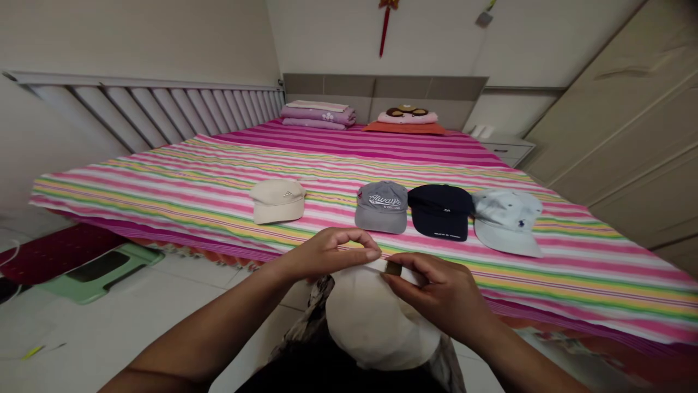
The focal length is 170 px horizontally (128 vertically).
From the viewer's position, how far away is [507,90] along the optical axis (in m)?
1.515

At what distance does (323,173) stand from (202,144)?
90.6 cm

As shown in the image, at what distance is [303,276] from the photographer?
181mm

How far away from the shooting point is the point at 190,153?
0.956 m

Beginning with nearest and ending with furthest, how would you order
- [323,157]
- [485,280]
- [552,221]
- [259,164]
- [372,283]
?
[372,283] → [485,280] → [552,221] → [259,164] → [323,157]

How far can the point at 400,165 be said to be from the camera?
0.901 meters

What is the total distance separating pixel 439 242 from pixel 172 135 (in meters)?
1.613

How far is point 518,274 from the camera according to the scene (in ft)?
1.294

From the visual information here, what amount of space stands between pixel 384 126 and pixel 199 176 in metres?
1.499

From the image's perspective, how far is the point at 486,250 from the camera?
1.487ft

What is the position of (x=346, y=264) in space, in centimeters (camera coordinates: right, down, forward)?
(0.5, 8.9, 17.3)

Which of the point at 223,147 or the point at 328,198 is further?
the point at 223,147

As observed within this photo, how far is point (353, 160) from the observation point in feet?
3.077

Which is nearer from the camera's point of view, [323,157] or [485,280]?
[485,280]

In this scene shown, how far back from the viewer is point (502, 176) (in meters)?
0.824

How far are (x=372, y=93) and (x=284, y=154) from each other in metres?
1.484

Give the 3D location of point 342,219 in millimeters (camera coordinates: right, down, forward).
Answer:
(3, 89, 537)

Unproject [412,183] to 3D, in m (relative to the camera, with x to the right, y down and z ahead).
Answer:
(0.303, -0.084, 0.724)

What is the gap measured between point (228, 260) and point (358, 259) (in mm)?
838

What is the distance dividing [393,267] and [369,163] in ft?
2.609

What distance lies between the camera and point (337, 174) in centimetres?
79.0

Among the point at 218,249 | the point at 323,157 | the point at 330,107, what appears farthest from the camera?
the point at 330,107

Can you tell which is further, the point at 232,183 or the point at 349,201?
the point at 232,183
